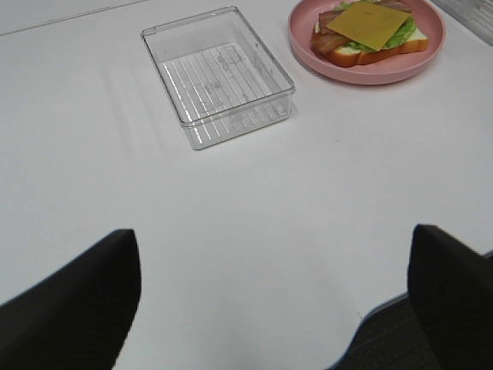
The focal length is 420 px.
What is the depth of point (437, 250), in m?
0.102
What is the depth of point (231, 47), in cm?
59.8
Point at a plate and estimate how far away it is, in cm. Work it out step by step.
Location: (400, 67)
Endpoints: (289, 34), (444, 34)
Size in pixels = 444 - 289 = 155 px
Real size ≈ 20.4 cm
Distance from the camera = focal length * real size / size in pixels = 420 * 20.4 / 155 = 55.3 cm
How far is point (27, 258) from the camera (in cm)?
39.5
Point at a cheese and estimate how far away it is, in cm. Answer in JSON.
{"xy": [369, 24], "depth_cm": 56.0}
